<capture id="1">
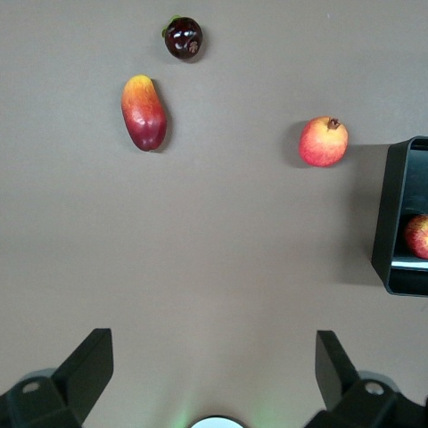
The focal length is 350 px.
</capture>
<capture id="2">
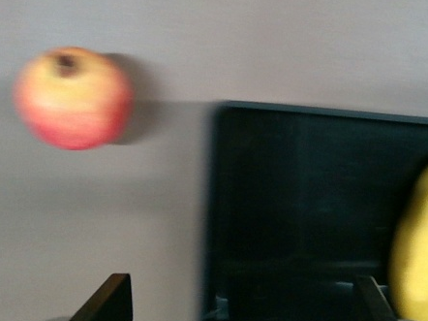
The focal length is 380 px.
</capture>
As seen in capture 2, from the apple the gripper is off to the right.
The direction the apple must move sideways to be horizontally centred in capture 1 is left.
